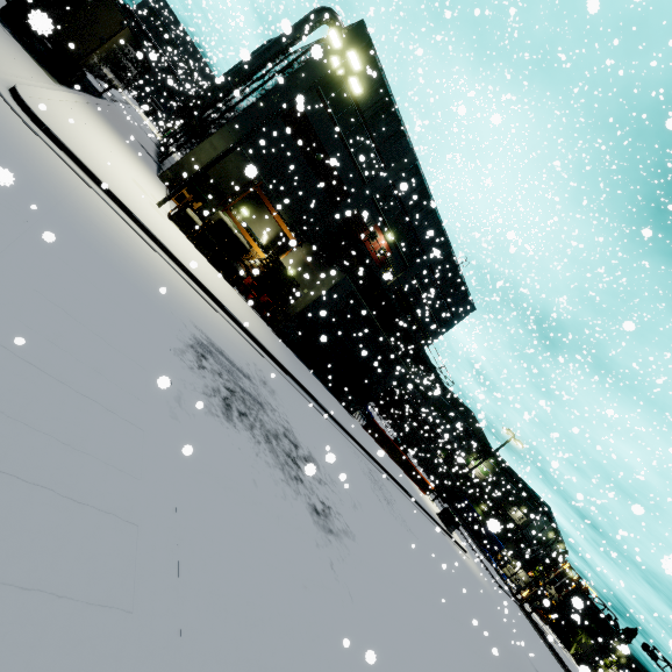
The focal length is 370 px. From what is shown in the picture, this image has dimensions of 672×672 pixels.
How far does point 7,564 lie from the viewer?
2620mm

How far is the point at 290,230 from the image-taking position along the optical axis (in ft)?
79.0

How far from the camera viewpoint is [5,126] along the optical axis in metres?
7.75

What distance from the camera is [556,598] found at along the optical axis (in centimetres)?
5263

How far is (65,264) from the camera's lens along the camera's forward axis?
19.9 feet

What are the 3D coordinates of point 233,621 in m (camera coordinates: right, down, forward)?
(-1.11, 3.06, 4.07)

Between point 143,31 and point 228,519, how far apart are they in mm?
88270

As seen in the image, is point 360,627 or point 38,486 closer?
point 38,486

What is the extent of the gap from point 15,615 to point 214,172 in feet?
77.6

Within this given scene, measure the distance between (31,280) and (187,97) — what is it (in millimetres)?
85681

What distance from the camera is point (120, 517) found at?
3.69 meters

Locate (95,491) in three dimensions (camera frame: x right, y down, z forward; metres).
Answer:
(-2.32, 1.50, 3.65)

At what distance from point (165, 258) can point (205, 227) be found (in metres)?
5.07

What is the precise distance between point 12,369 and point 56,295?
188 centimetres

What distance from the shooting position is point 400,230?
29.3 metres

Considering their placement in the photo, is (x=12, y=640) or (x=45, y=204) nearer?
(x=12, y=640)

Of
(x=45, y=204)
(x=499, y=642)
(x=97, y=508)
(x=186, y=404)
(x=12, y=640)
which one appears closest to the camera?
(x=12, y=640)

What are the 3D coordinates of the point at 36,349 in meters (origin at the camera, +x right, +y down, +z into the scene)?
(-3.37, 0.14, 4.22)

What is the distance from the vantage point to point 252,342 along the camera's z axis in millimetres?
14405

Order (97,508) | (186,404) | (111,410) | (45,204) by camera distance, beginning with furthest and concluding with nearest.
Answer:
(45,204) > (186,404) > (111,410) > (97,508)

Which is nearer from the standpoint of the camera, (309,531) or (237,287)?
(309,531)

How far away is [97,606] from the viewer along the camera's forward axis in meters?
2.95

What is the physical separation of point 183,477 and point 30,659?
104 inches
